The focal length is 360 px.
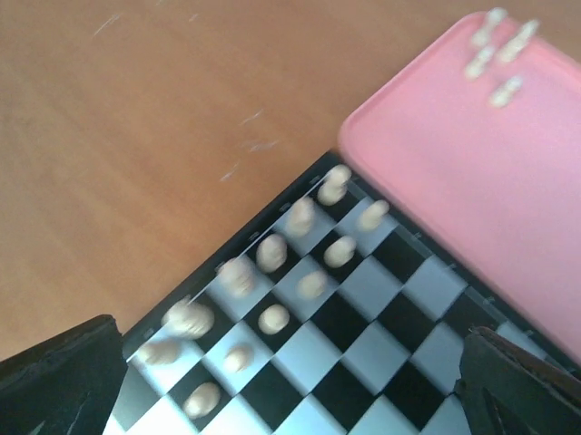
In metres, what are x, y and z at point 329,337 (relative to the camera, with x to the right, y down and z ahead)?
(0.025, 0.080, 0.234)

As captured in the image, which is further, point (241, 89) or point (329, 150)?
point (241, 89)

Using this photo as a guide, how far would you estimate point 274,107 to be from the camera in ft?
1.023

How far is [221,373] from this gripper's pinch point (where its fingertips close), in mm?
151

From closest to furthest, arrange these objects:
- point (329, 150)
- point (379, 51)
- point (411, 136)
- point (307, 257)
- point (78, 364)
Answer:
1. point (78, 364)
2. point (307, 257)
3. point (329, 150)
4. point (411, 136)
5. point (379, 51)

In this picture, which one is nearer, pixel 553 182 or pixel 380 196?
pixel 380 196

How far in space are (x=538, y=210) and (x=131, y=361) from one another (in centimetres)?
32.3

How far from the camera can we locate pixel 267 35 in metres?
0.339

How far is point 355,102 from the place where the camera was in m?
0.317

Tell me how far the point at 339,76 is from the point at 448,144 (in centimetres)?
11.5

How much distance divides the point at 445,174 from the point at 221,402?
239 mm

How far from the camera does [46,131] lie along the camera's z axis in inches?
11.65

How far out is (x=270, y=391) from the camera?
222mm

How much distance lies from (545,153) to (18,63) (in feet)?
1.551

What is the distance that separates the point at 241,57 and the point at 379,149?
15.5cm

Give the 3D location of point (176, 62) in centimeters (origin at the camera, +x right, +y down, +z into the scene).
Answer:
(-10.5, -14.2, 32.5)

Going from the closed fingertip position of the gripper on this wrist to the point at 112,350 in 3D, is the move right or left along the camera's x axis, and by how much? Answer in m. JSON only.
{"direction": "left", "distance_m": 0.045}

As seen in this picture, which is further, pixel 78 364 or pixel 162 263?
pixel 162 263

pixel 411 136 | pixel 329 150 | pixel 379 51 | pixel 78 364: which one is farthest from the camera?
pixel 379 51

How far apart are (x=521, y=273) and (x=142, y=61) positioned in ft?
1.201

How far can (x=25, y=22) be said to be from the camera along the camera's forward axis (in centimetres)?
33.4

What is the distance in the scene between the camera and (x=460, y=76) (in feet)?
1.073

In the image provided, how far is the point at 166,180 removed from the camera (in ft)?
0.936

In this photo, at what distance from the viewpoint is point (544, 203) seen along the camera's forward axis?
0.287 m

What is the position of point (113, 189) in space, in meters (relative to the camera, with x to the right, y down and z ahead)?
(-0.141, -0.021, 0.281)

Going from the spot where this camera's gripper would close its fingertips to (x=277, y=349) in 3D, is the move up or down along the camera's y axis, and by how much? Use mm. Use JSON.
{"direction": "down", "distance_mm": 52}

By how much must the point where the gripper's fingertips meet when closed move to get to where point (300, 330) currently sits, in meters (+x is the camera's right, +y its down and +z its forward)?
(0.005, 0.041, 0.139)
